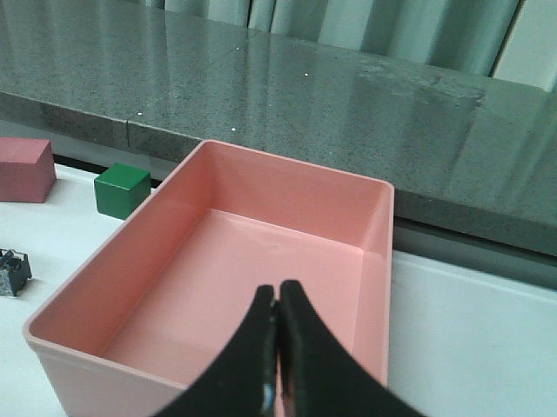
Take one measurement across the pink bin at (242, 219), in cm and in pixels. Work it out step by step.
True size ≈ 28.8 cm
Edges: (53, 294), (391, 249)
Size in pixels = sqrt((391 - 53)^2 + (294 - 249)^2) = 341 px
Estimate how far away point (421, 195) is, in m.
0.51
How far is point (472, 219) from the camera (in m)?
0.51
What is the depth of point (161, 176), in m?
0.60
